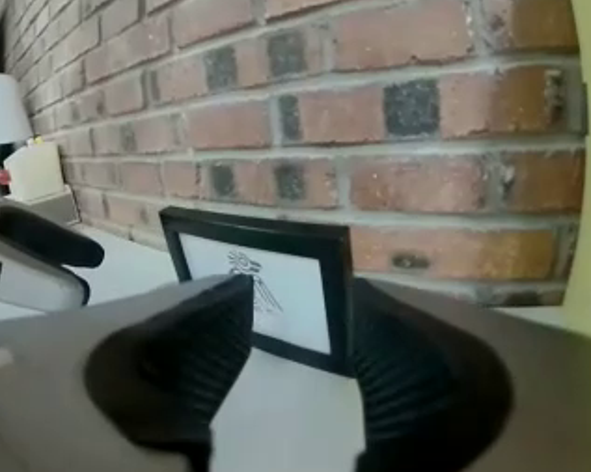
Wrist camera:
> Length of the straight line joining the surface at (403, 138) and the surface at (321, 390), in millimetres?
190
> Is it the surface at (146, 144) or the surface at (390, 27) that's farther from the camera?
surface at (146, 144)
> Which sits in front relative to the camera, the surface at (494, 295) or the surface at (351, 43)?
surface at (351, 43)
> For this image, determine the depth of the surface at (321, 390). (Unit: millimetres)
195
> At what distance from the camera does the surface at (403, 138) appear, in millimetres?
197
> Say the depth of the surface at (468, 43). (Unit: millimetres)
144
